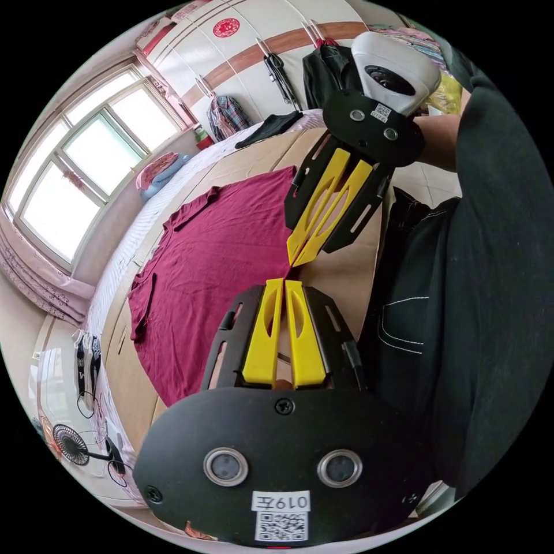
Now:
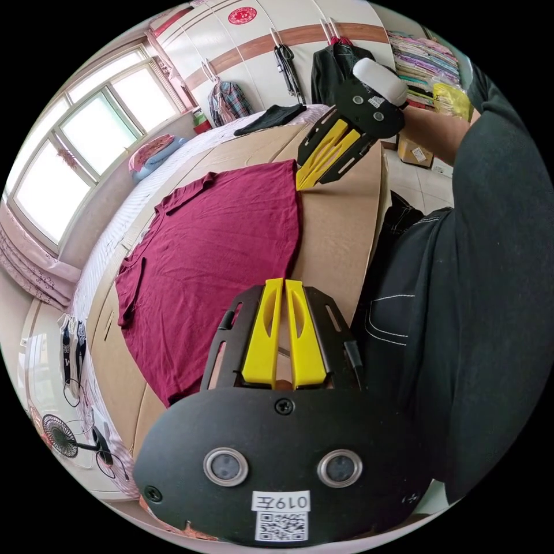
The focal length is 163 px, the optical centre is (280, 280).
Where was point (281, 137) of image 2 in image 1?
[280, 145]
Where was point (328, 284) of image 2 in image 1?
[335, 290]
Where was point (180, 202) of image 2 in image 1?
[187, 217]
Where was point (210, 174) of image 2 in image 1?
[214, 188]
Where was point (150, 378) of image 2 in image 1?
[161, 391]
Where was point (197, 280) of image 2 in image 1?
[205, 292]
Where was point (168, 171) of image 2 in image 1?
[175, 188]
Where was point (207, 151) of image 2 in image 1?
[210, 166]
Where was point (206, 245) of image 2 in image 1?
[212, 258]
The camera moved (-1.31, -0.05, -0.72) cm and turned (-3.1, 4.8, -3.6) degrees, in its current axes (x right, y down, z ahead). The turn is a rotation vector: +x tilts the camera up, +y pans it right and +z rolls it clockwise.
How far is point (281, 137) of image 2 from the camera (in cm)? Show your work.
In image 1: (280, 145)
Lens distortion: too large to triangulate
Depth: about 52.1 cm
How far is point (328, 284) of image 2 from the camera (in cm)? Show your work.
In image 1: (335, 290)
Lens distortion: small
Without the rotation = (335, 290) rotated by (3.1, -4.8, 3.6) degrees = (320, 284)
Disparity in x = 320 - 328 = -8 px, too small to triangulate
Depth: about 25.0 cm
